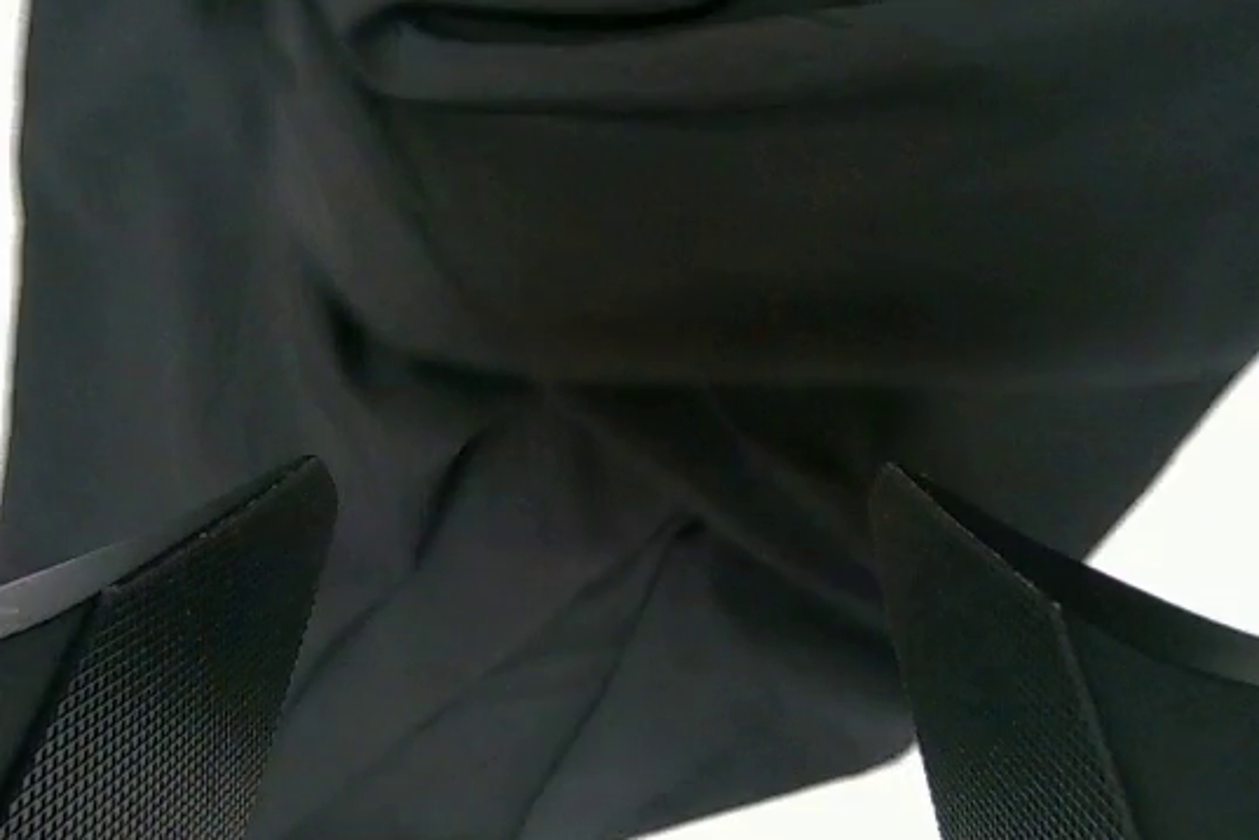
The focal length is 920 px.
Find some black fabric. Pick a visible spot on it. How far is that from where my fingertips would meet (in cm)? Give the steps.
Where the fingertips would meet: at (599, 478), depth ≈ 14.9 cm
Black fabric: at (608, 172), depth ≈ 22.7 cm
Forward = object depth - fingertip depth = 22.7 - 14.9 = 7.8 cm
Right of the fingertips ≈ -0.1 cm
Down from the fingertips ≈ -6.7 cm
Distance = √(forward² + right² + down²) = √(7.8² + (-0.1)² + (-6.7)²) = 10.3 cm
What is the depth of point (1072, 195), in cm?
21.3
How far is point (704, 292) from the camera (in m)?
0.233
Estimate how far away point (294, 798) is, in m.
0.324
